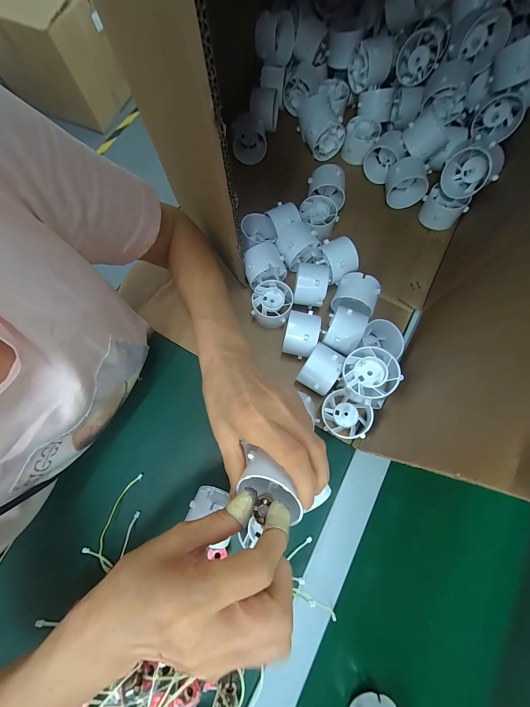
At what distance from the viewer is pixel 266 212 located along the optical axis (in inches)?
12.54

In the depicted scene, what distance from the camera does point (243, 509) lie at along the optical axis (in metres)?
0.166

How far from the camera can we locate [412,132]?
0.310 metres

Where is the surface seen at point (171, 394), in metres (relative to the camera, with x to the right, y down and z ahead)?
(-0.127, 0.056, 0.343)

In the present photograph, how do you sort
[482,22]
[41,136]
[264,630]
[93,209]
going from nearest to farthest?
[264,630] < [41,136] < [93,209] < [482,22]

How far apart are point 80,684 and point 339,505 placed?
0.777 ft

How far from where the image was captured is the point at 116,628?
0.455ft

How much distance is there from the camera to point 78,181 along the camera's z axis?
0.587 feet

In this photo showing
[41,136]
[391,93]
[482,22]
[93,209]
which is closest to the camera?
[41,136]

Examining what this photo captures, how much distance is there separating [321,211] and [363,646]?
50.8 cm

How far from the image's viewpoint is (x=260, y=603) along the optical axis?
133mm

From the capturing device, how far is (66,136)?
0.567ft

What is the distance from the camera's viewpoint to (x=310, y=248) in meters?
0.313

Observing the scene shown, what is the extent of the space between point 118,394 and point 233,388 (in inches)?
5.18

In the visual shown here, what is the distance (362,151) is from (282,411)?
0.386 metres

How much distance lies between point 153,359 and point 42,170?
8.78 inches

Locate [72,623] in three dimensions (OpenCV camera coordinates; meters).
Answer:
(-0.116, 0.163, 0.152)

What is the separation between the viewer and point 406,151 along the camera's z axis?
0.325 metres

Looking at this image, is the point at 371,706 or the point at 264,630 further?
the point at 371,706

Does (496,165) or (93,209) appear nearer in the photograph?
(93,209)

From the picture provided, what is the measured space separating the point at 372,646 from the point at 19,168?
52.3 centimetres

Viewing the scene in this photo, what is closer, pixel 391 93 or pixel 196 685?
pixel 196 685

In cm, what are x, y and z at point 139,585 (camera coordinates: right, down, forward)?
(-7.0, 12.9, 14.1)
